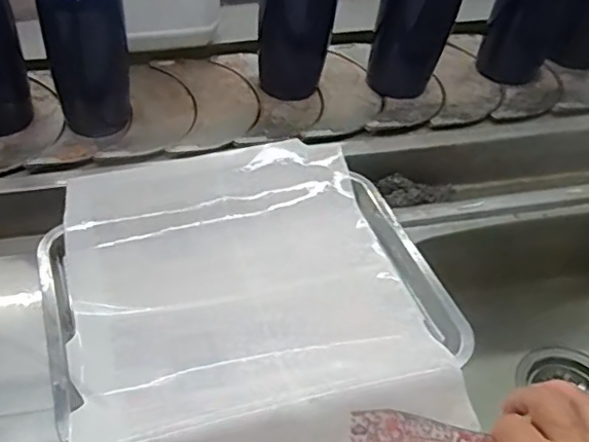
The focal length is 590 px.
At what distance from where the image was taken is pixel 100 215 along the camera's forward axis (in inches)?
22.44

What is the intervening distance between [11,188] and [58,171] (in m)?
0.050

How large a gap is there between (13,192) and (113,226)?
11.3cm

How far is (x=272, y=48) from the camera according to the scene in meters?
0.703

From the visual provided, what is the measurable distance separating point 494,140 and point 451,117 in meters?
0.055

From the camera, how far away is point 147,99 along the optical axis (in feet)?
2.322

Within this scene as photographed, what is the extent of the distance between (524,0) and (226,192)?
413 millimetres

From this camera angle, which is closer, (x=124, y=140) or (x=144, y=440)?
(x=144, y=440)

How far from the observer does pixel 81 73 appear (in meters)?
0.611

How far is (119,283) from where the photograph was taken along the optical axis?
53.6cm

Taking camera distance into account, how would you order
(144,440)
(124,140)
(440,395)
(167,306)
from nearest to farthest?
(144,440) < (440,395) < (167,306) < (124,140)

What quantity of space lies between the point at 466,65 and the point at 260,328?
485 millimetres

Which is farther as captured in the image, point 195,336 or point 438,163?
point 438,163

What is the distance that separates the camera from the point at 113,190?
58.3 cm

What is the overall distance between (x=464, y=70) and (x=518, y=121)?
0.115 meters

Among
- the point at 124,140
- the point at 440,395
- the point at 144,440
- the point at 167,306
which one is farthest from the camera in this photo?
the point at 124,140

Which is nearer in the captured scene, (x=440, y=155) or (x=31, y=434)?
(x=31, y=434)

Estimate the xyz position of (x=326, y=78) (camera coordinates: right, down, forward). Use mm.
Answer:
(34, -172, 765)

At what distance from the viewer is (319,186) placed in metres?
0.635

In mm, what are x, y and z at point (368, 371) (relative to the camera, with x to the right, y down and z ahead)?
(58, 123, 482)

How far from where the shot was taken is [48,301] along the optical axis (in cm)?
49.8

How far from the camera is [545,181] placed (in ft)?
2.486

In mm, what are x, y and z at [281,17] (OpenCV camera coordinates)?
(-19, -217, 674)
